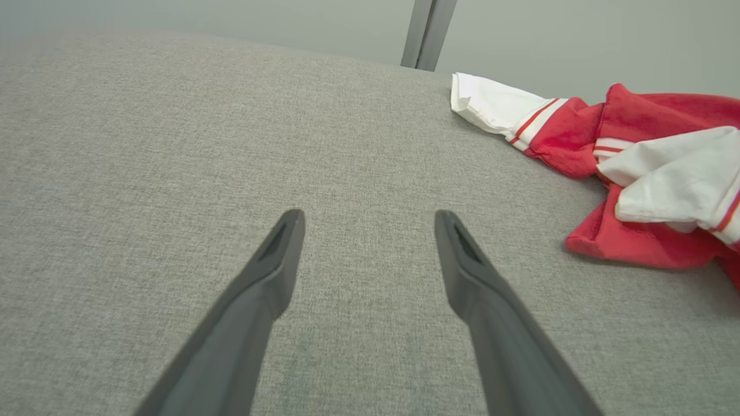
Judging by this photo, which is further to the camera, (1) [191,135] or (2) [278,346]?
(1) [191,135]

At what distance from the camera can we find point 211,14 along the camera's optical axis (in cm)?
59.0

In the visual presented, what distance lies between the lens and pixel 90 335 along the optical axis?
0.419 feet

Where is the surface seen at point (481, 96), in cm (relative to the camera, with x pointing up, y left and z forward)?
(10.6, -10.6, 30.7)

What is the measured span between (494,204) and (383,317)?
0.114 meters

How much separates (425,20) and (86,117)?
0.592 m

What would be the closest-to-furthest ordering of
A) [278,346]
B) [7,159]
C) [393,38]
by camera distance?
[278,346]
[7,159]
[393,38]

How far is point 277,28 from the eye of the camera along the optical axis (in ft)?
2.016

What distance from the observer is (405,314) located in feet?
0.519

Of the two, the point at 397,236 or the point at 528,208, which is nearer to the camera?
the point at 397,236

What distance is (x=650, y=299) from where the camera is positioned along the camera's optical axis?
0.623 feet

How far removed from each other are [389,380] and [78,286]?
0.476 feet

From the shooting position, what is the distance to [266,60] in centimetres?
32.8

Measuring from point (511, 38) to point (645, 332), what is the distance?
643 mm

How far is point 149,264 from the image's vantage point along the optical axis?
15.1cm

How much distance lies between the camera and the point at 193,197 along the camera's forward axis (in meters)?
0.181

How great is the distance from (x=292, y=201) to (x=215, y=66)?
193 mm

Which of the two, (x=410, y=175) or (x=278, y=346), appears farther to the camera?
(x=410, y=175)

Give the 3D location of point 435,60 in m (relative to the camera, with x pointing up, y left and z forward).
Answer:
(0.309, -0.139, 0.677)

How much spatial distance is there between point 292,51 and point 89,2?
1.702 feet

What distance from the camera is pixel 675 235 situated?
0.670 ft

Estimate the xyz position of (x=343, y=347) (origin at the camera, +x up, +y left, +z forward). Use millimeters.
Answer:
(-62, 12, 144)

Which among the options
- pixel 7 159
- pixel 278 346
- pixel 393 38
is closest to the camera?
pixel 278 346
